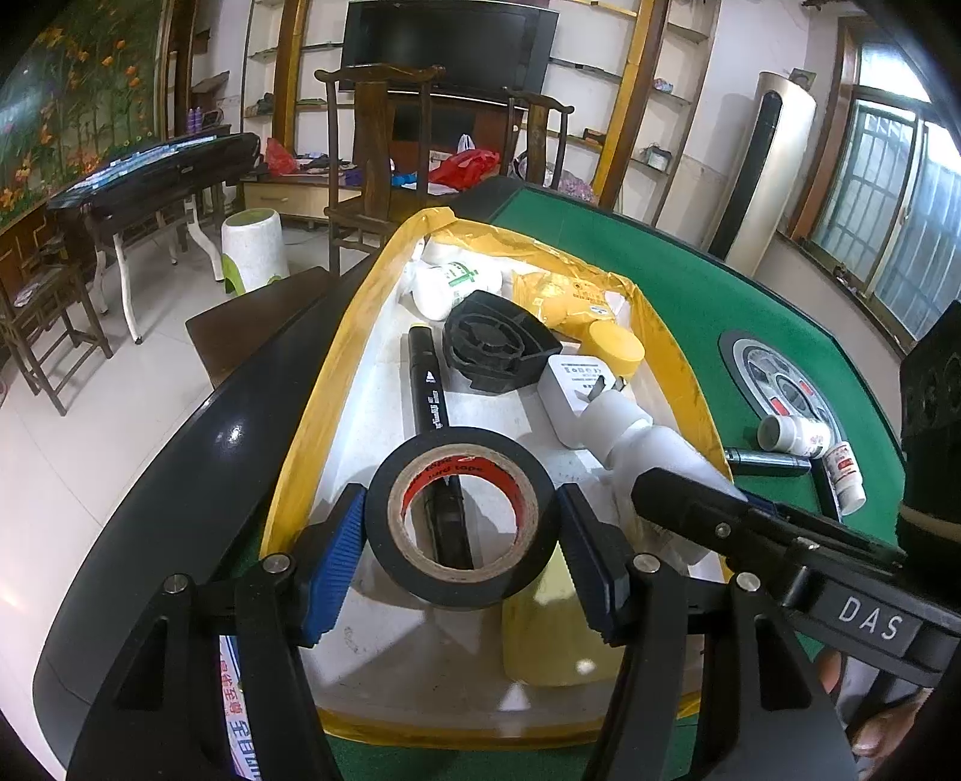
Prompt: With view-space z negative in front of the camera, would the white bottle at pixel (457, 288) or the black tape roll at pixel (462, 516) have a z of smaller magnitude? Answer the black tape roll at pixel (462, 516) or the white bottle at pixel (457, 288).
Response: the black tape roll

Prompt: If the rule is 'grab the black tape roll at pixel (462, 516) unless it is closer to the camera than the white bottle at pixel (457, 288)', should the black tape roll at pixel (462, 516) be grabbed?
Response: no

